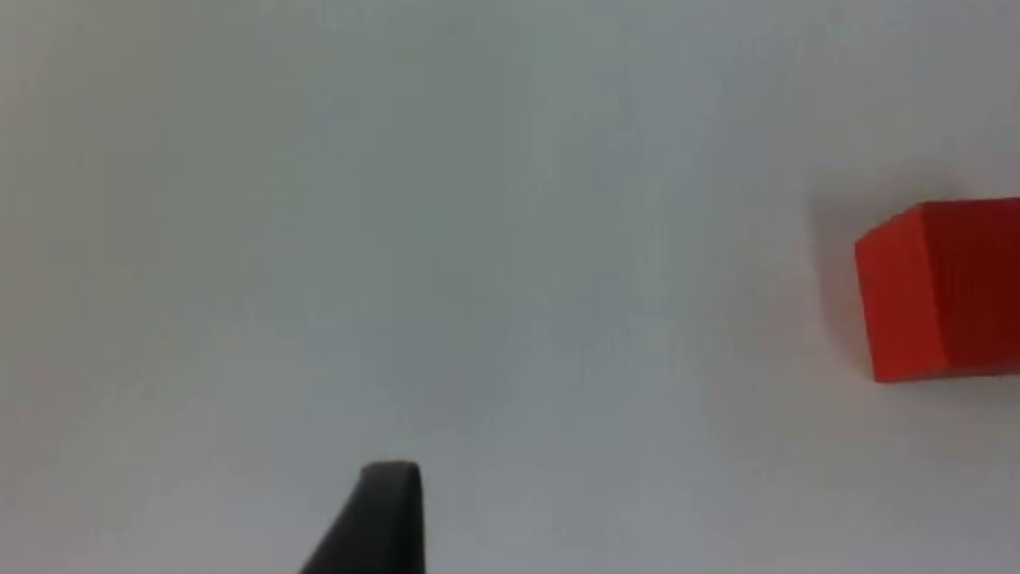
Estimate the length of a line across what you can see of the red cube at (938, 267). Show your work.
Real size ≈ 5.1 cm
Edge pixels: (935, 201), (944, 376)
Size in pixels = √((944 − 935)² + (376 − 201)²) = 175 px
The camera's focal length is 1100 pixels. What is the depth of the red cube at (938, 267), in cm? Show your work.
Depth = focal length × real size / size in pixels = 1100 × 5.1 / 175 = 32.1 cm
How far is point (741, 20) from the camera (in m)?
0.40
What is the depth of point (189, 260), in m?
0.36
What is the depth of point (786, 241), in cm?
37.3
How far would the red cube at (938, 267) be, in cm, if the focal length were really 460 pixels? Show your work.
Depth = focal length × real size / size in pixels = 460 × 5.1 / 175 = 13.4 cm
